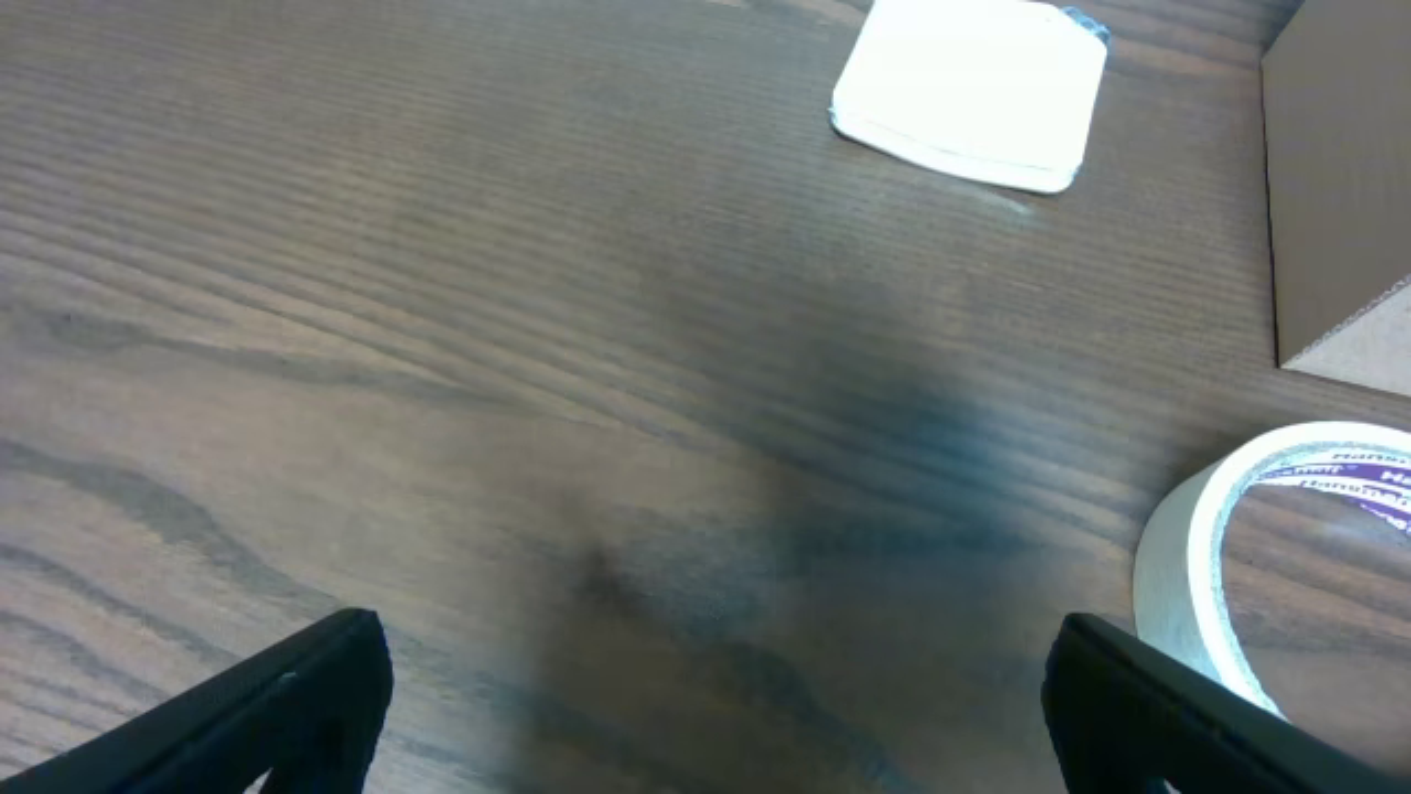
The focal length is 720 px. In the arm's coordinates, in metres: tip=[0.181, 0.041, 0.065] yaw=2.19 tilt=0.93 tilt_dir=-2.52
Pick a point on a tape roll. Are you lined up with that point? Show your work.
Tape roll: at (1345, 459)
Spot straight below the gripper: (709, 700)
Error right in the image ≈ 0.153 m
Error up in the image ≈ 0.052 m
Image right, in the arm's axes = (cos(yaw), sin(yaw)) = (cos(2.19), sin(2.19)) = (-0.580, 0.814)
Image up, in the arm's axes = (-sin(yaw), cos(yaw)) = (-0.814, -0.580)
Move = error right × image right + error up × image up = 0.153 × (-0.580, 0.814) + 0.052 × (-0.814, -0.580) = (-0.131, 0.094) m
Target = tip + move = (0.181, 0.041) + (-0.131, 0.094) = (0.050, 0.135) m
Distance to move = √((-0.131)² + 0.094²) = 0.161 m
Lined up (within 0.02 m)? 0.161 ≥ 0.02, so no
